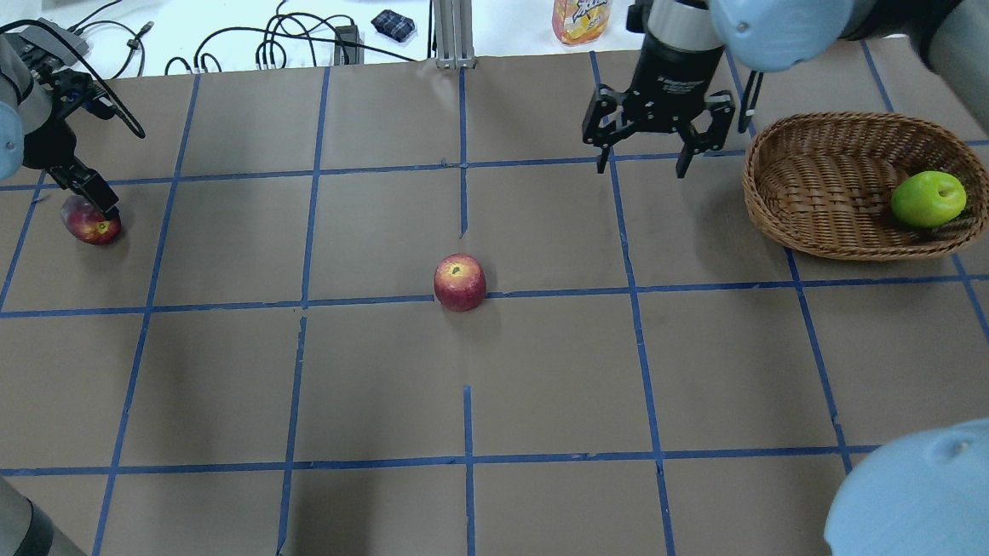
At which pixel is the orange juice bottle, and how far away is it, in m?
(573, 22), 1.152 m
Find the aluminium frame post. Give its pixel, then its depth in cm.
(452, 18), 96.9 cm
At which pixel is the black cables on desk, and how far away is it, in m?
(292, 40), 1.231 m
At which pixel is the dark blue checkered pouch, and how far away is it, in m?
(397, 27), 1.209 m
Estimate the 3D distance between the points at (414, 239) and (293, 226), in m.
0.196
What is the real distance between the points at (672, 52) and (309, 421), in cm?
62.4
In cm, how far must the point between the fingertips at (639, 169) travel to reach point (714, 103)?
11.2
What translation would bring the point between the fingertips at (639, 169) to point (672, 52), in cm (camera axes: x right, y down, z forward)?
-1.9, -7.1, -15.6
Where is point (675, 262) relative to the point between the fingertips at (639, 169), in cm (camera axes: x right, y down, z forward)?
11.4, 9.5, 19.4
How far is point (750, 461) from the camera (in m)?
0.768
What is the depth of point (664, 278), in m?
0.876
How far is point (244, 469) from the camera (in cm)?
79.8
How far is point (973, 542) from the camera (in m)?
0.186
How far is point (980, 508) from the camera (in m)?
0.184
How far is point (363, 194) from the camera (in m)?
0.972
